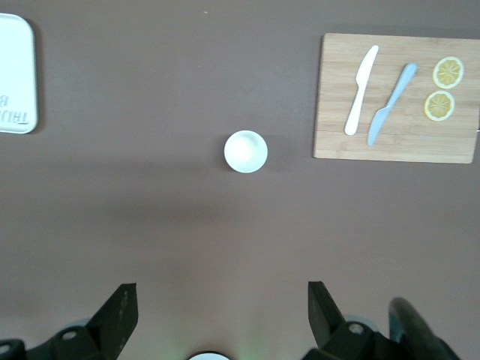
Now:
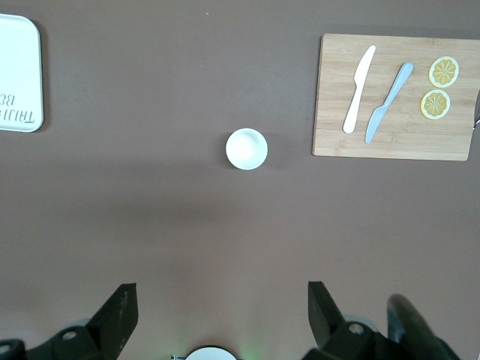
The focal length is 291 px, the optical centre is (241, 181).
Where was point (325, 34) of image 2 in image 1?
[326, 34]
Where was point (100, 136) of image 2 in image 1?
[96, 138]
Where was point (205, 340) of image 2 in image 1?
[204, 345]
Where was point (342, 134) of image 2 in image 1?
[343, 136]
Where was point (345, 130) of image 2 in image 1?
[346, 132]
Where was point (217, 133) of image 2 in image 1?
[216, 135]
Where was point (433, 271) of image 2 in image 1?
[436, 276]
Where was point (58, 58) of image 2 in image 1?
[53, 57]
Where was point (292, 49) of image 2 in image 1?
[293, 49]
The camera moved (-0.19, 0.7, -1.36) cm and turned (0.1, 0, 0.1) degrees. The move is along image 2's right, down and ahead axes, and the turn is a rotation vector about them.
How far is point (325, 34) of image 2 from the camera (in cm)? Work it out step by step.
Match in image 1: (326, 34)
Lens distortion: small
Corrected for the turn = (326, 34) rotated by (-0.1, 0, -0.1) degrees = (326, 34)
Disparity in x = 326 − 325 = 1 px, too small to triangulate
Depth ≈ 56.3 cm
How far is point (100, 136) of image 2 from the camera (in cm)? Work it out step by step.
Match in image 1: (96, 138)
Lens distortion: small
Corrected for the turn = (96, 138) rotated by (-0.1, 0, -0.1) degrees = (96, 139)
Disparity in x = 96 − 100 = -4 px, too small to triangulate
Depth ≈ 60.7 cm
